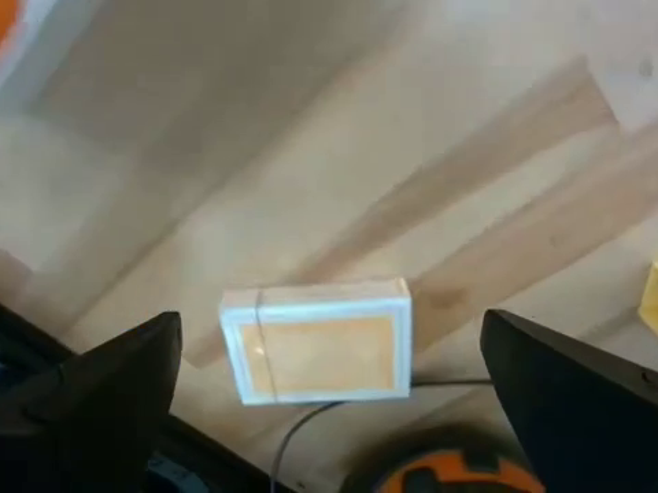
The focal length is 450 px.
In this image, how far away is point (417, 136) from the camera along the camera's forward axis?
0.186m

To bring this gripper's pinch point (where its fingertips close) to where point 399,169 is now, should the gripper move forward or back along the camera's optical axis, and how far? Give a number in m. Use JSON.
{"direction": "forward", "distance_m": 0.083}

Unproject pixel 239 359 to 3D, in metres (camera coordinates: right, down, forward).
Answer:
(-0.047, 0.059, 0.227)

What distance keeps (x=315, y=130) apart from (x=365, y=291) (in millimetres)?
80

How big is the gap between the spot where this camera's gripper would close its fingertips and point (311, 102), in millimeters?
104

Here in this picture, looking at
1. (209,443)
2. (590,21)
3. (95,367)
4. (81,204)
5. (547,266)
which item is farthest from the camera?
(209,443)

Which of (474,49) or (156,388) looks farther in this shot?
(474,49)

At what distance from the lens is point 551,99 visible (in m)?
0.180

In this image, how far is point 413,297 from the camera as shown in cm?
22.9

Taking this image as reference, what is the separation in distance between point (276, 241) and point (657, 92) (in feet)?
0.540

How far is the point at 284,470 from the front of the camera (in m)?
0.302

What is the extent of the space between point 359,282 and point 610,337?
139mm

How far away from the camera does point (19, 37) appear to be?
0.150 metres

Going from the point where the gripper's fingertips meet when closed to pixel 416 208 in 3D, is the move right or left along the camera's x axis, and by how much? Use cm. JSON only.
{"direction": "right", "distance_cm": 3.7}

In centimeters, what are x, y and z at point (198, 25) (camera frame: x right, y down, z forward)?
(-4.9, -8.2, 16.2)

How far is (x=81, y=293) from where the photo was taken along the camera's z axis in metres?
0.224

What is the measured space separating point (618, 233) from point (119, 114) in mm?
227

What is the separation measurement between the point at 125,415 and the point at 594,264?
0.219 m

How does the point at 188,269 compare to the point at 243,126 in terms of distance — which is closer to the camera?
the point at 243,126

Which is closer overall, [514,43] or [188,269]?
[514,43]

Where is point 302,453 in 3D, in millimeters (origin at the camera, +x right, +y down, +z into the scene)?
(-18, 138, 293)

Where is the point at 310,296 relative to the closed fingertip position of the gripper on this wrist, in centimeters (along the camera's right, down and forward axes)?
(-1.1, 0.4, 10.8)

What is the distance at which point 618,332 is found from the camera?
0.243 metres

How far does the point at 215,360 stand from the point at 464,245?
0.148m

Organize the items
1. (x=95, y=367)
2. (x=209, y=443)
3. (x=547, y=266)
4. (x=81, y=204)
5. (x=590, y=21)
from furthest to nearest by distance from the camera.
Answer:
(x=209, y=443) → (x=547, y=266) → (x=81, y=204) → (x=590, y=21) → (x=95, y=367)

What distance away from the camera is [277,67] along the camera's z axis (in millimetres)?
170

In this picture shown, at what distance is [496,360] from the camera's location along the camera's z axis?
0.103m
